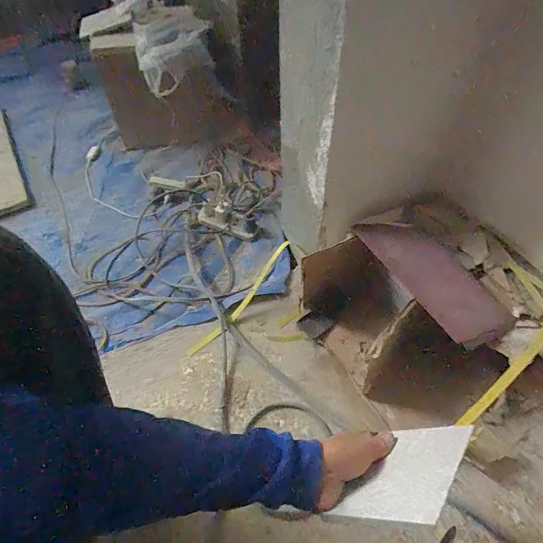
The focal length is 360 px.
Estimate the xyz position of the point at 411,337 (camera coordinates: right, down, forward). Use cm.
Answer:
(23.1, 10.8, 60.1)

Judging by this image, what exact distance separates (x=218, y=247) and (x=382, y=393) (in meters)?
0.506

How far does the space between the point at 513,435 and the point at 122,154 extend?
1213 mm

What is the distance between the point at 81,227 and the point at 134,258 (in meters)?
0.215

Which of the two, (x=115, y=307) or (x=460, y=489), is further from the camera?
(x=115, y=307)

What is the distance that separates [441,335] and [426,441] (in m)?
0.228

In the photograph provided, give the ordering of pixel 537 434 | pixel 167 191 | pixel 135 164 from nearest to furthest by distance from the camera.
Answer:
pixel 537 434 → pixel 167 191 → pixel 135 164

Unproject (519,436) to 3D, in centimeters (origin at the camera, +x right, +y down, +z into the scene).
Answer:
(39.2, 26.1, 57.6)

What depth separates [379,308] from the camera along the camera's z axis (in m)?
0.664

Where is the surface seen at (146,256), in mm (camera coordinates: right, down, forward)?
(-312, -39, 912)

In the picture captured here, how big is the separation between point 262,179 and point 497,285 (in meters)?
0.637

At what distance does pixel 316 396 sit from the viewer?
0.626 meters

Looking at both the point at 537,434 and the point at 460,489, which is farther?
the point at 537,434

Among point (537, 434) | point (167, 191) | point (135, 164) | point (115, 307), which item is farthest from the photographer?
point (135, 164)

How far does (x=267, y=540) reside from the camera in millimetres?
511

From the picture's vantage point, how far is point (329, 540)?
50.7 cm

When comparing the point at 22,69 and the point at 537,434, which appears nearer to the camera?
the point at 537,434

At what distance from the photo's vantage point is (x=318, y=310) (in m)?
0.698

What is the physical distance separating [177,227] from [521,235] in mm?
739

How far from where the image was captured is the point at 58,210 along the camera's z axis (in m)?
1.012

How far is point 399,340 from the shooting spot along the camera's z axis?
0.607 metres

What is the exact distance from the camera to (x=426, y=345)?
0.591 metres

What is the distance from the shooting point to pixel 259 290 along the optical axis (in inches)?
30.84
